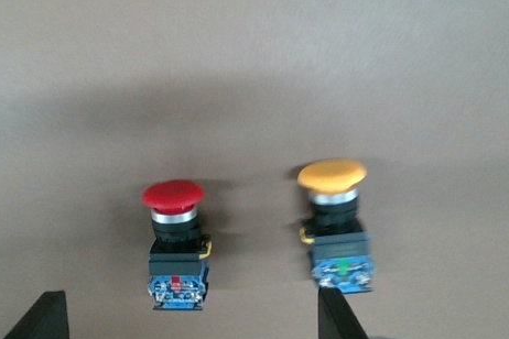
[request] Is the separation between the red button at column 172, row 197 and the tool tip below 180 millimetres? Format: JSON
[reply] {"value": true}
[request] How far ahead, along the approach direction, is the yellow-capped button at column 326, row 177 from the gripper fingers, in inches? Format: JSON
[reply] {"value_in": 3.3}
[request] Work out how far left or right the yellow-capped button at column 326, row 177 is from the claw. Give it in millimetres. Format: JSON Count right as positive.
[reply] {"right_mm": 72}
